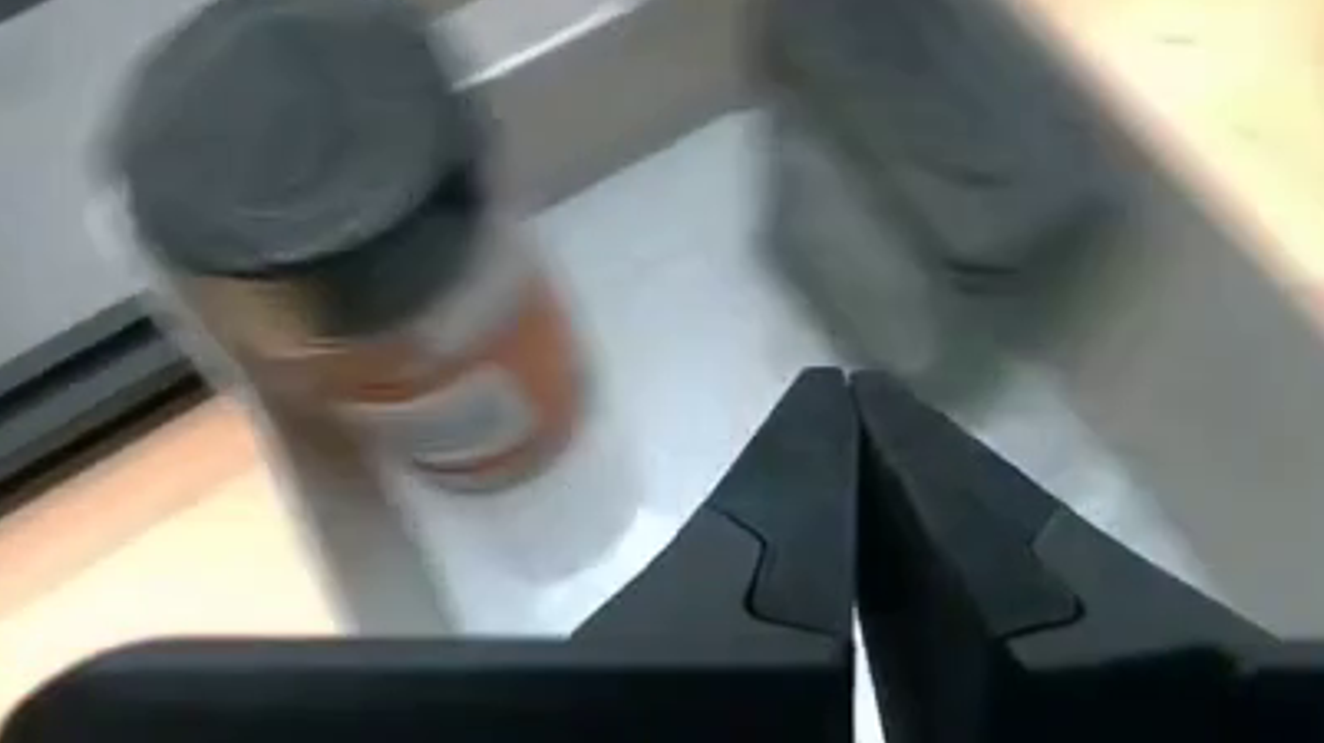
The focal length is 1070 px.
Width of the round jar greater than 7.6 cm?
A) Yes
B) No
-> B)
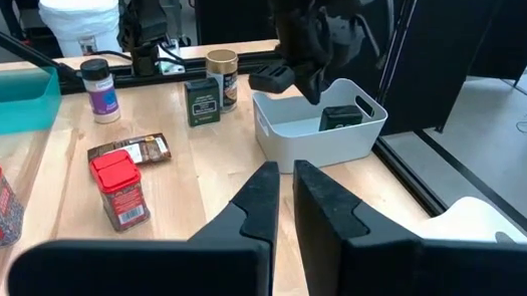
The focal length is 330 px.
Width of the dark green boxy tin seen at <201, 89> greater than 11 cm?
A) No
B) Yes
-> A)
